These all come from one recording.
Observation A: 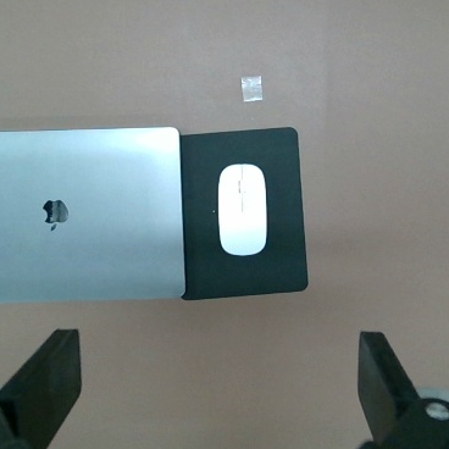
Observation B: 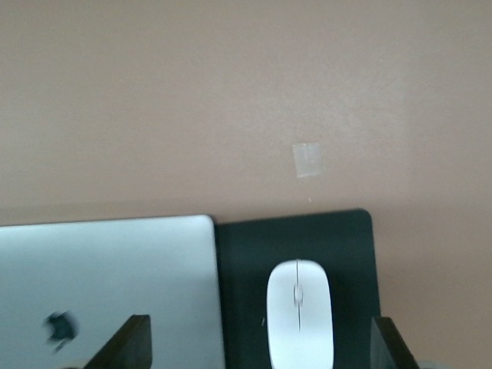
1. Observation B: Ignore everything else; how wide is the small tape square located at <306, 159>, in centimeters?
Something like 2.5 cm.
